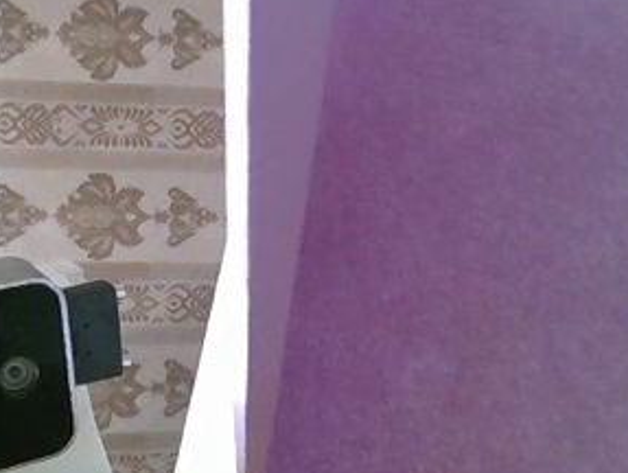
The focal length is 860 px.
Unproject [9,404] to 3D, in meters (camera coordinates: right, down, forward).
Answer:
(-0.067, 0.037, 0.182)

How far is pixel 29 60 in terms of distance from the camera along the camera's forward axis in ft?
2.086

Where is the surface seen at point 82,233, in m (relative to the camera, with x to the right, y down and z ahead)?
(-0.183, -0.003, 0.663)

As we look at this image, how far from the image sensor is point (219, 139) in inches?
27.09

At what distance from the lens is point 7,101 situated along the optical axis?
0.634m

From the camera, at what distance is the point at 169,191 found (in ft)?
2.232

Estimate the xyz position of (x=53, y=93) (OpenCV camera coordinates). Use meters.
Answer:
(-0.201, -0.111, 0.644)

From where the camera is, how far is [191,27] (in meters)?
0.671

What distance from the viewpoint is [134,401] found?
0.689 metres

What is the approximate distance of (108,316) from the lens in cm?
19.2

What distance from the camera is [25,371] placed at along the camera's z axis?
0.600ft

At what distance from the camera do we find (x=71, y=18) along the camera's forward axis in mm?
642
